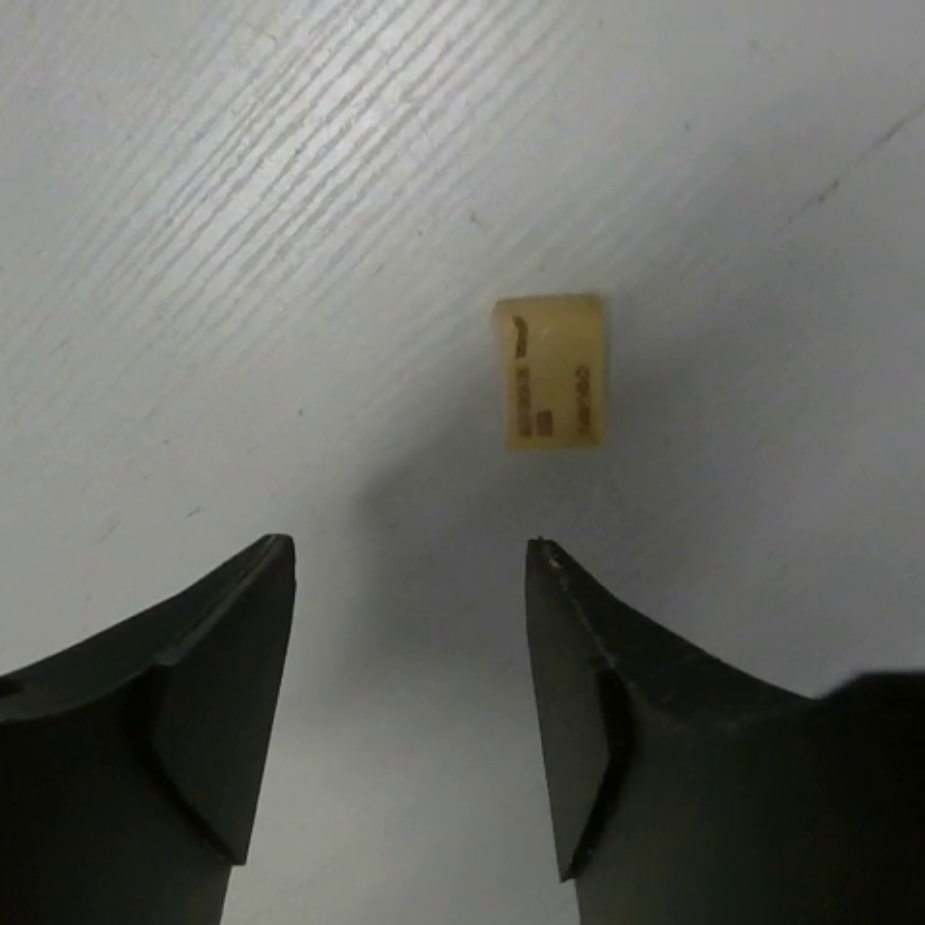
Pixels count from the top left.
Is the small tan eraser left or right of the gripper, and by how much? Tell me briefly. Something like 30 millimetres right.
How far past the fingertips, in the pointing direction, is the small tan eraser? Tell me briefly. The small tan eraser: 37 millimetres.
